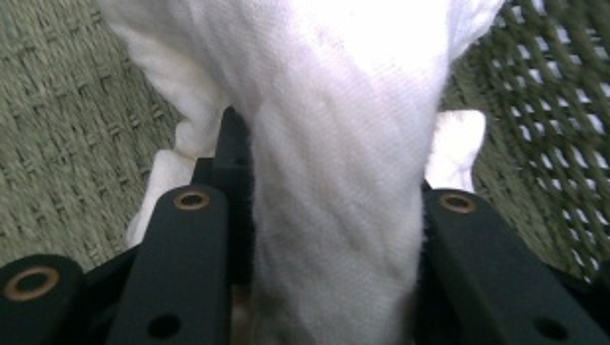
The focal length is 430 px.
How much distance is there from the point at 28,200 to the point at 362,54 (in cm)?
17.2

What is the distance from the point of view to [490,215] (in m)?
0.079

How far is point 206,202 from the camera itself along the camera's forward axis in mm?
79

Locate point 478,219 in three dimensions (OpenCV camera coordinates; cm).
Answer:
(3.0, 0.8, 7.7)

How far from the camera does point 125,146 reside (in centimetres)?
18.4

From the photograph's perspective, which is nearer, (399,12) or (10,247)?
(399,12)

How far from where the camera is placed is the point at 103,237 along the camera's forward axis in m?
0.182

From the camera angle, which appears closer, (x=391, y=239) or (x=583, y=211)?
(x=391, y=239)

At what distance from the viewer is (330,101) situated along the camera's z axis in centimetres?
6.5

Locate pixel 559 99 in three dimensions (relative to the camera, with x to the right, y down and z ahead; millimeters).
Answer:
(103, -30, 180)

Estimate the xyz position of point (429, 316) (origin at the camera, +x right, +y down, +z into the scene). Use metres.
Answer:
(0.021, 0.024, 0.076)

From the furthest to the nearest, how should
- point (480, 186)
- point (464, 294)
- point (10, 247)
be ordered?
point (480, 186) > point (10, 247) > point (464, 294)

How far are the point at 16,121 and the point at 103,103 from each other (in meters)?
0.038

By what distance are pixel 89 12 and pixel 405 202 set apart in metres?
0.176

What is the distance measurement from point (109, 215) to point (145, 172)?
0.024 meters

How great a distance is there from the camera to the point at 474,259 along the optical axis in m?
0.067

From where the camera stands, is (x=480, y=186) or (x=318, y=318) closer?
(x=318, y=318)

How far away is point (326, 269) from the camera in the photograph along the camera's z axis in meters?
0.072

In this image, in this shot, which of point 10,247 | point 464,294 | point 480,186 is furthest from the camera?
point 480,186

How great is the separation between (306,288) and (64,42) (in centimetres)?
16.9

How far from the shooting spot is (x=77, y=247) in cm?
18.0

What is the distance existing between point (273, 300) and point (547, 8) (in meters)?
0.157

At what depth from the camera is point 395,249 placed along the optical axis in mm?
72
